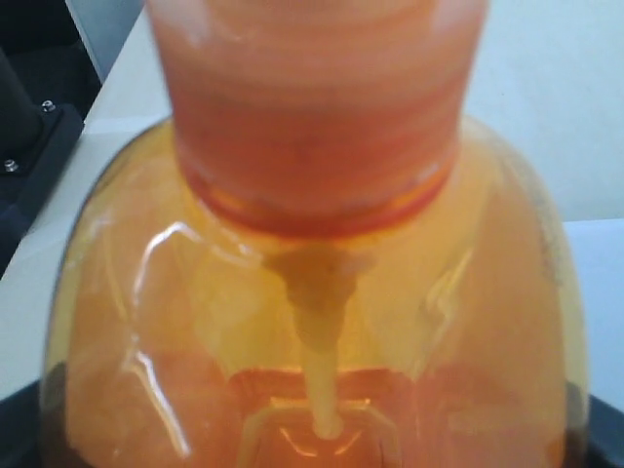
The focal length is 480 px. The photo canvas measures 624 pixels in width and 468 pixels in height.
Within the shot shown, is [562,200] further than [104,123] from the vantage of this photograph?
No

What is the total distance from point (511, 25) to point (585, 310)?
32.7 centimetres

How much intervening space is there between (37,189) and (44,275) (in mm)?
70

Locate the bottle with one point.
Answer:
(312,293)

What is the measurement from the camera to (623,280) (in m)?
0.28

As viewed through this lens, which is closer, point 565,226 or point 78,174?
point 565,226

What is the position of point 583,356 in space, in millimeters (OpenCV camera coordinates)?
(139, 71, 248)

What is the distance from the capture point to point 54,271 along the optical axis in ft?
1.02

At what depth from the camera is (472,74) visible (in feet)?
1.40

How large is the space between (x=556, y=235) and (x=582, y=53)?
232 millimetres

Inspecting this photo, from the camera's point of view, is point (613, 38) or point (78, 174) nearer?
point (78, 174)

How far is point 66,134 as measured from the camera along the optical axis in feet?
1.25

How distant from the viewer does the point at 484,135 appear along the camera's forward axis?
37.3 centimetres

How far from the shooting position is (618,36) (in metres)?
0.46

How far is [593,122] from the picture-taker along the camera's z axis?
1.225 ft

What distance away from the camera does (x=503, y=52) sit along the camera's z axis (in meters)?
0.45

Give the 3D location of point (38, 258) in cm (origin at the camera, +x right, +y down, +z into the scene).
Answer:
(-17.9, 2.7, 31.8)
